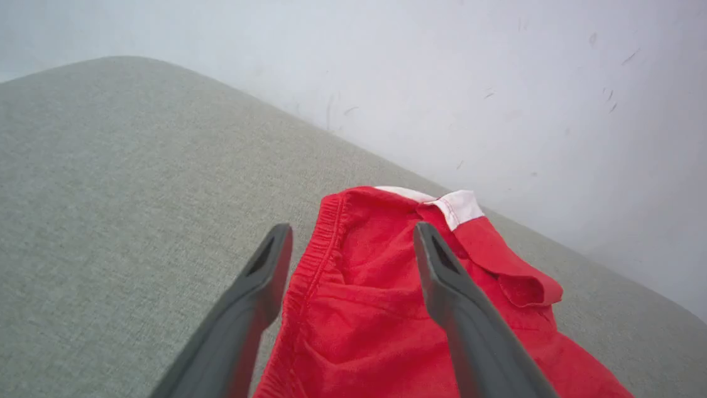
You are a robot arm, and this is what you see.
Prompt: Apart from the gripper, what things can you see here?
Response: red and white cloth, grey surface, white wall

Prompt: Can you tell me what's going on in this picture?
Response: Two gripper fingers reach over a crumpled red cloth with a white part, lying on a grey surface in front of a pale, scuffed wall.

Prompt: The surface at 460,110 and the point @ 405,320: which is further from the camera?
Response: The surface at 460,110.

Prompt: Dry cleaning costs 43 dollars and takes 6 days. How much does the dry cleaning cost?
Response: 43 dollars

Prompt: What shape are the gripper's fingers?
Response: long and narrow with rounded tips

